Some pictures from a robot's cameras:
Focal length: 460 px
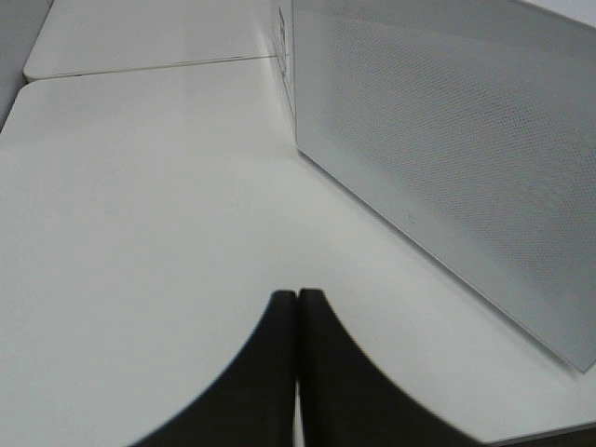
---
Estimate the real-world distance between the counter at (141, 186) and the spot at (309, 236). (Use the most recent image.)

19.5 cm

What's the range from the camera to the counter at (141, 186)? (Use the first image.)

50.0 cm

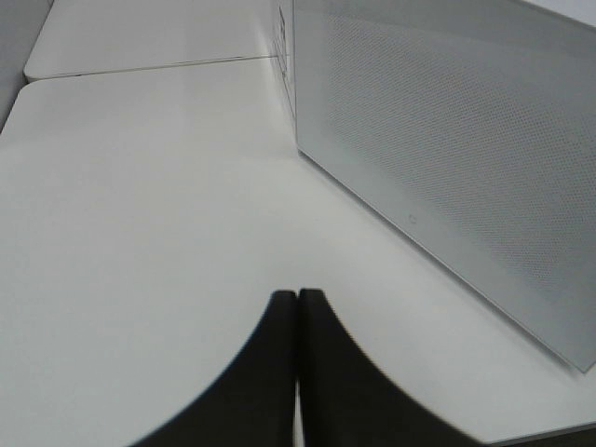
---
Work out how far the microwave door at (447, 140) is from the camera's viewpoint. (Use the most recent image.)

33.4 cm

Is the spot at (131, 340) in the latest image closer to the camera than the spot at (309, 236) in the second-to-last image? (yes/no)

yes

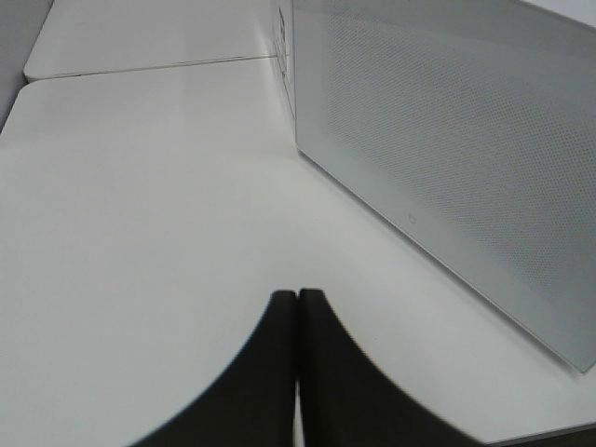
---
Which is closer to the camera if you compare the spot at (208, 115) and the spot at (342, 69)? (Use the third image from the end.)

the spot at (342, 69)

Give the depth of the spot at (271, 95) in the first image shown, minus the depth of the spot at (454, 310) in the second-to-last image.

21.7 cm

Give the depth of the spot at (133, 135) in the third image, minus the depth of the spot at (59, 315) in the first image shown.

16.1 cm

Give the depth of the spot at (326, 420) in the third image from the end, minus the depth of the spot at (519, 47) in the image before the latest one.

-19.7 cm

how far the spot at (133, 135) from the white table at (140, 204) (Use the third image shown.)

11.8 cm

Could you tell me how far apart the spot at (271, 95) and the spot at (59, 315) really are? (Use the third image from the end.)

36.0 cm

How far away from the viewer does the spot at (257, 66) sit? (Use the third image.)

65.4 cm

